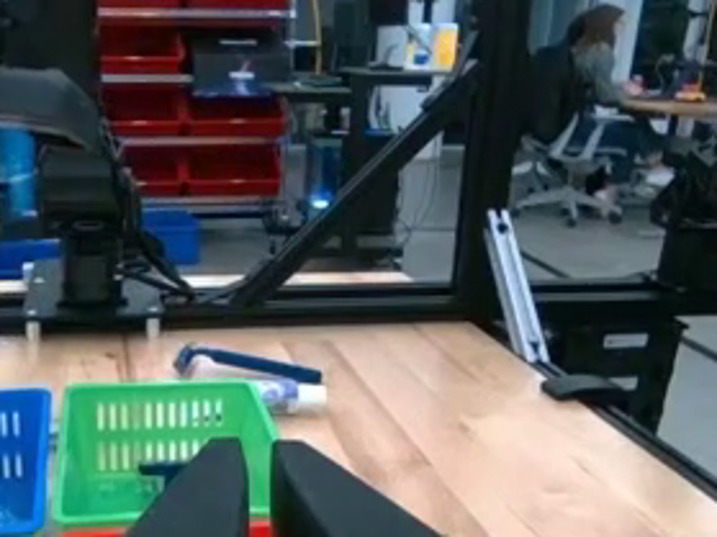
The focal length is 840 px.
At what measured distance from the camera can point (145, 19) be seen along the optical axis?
12.451 ft

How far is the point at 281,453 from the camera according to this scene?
0.10m

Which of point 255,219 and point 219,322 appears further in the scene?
point 255,219

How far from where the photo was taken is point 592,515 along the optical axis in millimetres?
493

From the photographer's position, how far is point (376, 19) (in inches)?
145.21

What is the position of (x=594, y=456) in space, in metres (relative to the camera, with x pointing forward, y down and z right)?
(0.570, 0.122, 0.148)

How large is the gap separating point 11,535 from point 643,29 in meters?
4.90

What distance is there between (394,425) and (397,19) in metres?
3.28

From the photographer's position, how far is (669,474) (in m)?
0.55

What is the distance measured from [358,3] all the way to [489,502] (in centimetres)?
384.8

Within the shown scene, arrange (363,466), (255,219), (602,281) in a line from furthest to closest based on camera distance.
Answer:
(255,219) > (602,281) > (363,466)

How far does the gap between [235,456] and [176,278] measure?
703 mm

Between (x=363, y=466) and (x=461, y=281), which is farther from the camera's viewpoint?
(x=461, y=281)

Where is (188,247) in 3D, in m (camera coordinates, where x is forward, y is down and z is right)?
(3.629, -0.092, -0.751)

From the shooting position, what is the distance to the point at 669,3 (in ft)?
15.67

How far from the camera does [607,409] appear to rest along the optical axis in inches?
25.46

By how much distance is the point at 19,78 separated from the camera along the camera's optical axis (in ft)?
0.99

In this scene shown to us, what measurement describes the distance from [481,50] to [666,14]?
4.38 meters

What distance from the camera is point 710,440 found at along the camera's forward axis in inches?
104.87

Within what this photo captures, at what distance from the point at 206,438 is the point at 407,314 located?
0.37 metres

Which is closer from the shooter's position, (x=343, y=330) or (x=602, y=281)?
(x=343, y=330)

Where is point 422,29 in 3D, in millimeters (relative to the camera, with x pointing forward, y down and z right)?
(3685, -987, 240)

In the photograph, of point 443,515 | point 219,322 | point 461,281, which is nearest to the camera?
point 443,515
